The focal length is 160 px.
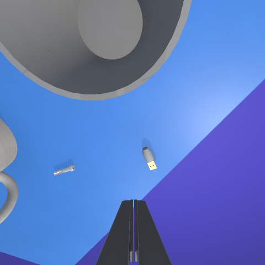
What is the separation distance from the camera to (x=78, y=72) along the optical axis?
98 millimetres

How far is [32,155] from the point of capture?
0.197 m

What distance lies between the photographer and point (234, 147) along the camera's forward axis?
3.706 feet

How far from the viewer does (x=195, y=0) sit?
12.8 cm

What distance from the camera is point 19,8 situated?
0.079 m

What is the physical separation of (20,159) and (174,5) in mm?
225

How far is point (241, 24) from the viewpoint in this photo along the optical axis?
0.134 meters

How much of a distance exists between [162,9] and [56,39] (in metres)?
0.068

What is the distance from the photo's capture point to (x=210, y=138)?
1.100m

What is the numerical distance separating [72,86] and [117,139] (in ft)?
0.358

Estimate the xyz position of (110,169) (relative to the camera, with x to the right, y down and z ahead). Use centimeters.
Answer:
(-2.8, 4.8, 20.5)

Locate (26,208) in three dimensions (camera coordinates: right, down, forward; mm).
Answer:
(-160, 115, 240)

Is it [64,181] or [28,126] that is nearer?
[28,126]

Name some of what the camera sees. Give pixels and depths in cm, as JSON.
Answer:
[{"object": "bolt", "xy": [65, 170], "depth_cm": 19.9}, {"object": "cup", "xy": [85, 41], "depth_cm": 13.8}, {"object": "plug", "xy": [149, 158], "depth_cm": 18.4}]

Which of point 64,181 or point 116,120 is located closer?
point 116,120

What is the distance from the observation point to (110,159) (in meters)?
0.198

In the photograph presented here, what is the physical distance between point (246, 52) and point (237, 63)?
0.034ft
